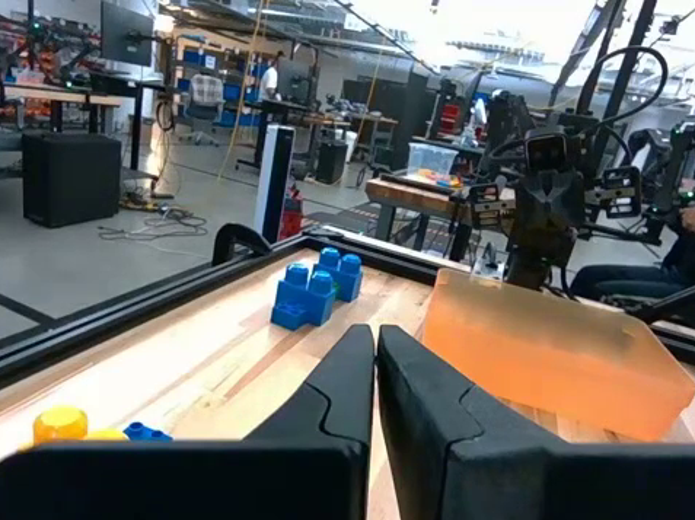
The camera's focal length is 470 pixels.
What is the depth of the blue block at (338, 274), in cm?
60.4
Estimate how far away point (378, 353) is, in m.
0.09
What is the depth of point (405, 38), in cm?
486.7
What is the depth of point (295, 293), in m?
0.54
